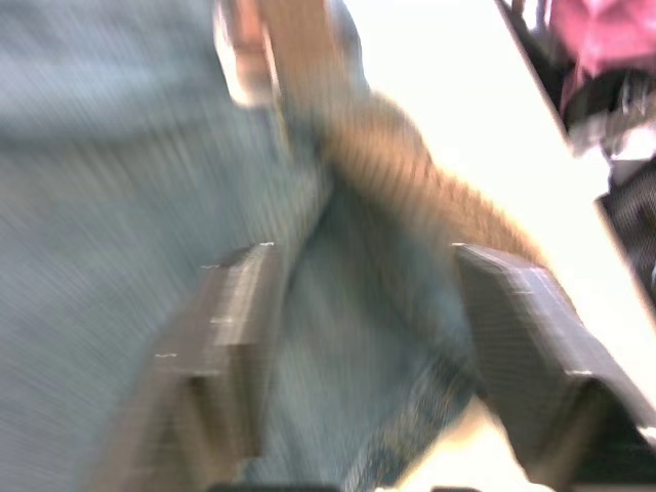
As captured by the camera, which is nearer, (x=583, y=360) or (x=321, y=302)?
(x=583, y=360)

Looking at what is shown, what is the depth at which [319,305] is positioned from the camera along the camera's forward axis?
0.143m

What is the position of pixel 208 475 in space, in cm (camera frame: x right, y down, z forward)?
(-1.8, 3.6, 6.2)

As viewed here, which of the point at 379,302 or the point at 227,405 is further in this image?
the point at 379,302

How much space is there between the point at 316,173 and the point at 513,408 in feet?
0.319

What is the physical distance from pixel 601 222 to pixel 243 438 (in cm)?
26.7

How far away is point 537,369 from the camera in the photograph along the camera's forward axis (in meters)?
0.063

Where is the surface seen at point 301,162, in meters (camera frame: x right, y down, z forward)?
(-0.008, -0.029, 0.143)

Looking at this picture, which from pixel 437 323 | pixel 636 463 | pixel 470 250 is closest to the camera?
pixel 636 463

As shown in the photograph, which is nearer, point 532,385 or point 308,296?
point 532,385

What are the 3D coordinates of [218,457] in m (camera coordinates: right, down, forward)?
(-0.017, 0.034, 0.063)

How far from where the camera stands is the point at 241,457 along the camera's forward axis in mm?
67

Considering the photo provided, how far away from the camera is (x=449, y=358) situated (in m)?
0.137

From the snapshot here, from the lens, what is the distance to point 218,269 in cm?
7.5

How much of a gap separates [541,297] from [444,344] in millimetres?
75

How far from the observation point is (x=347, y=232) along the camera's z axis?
0.147 meters

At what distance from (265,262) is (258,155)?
81 millimetres

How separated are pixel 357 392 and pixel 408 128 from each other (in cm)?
10.3

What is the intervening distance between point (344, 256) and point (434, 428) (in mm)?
79

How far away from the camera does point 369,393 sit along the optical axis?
0.148m

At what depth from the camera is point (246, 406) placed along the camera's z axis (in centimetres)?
6.4

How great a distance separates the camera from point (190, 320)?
0.064 metres

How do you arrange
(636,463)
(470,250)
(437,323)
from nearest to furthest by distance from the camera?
(636,463), (470,250), (437,323)
